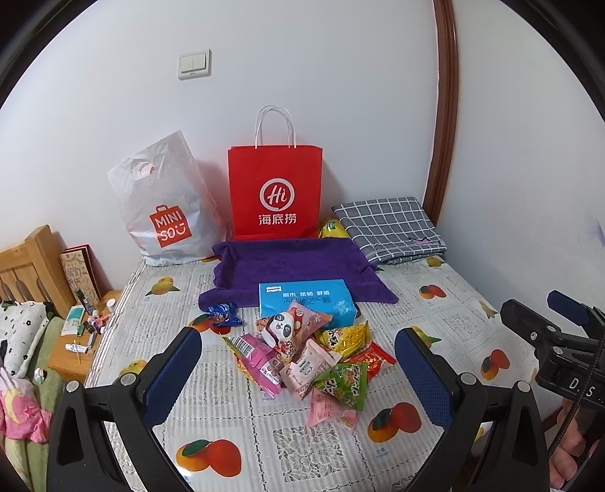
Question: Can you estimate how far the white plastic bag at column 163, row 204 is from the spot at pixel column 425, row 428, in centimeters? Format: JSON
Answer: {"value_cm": 64.7}

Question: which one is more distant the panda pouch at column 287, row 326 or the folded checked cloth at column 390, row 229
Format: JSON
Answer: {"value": "folded checked cloth"}

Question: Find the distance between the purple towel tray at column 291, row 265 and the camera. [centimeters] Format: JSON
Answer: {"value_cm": 56.3}

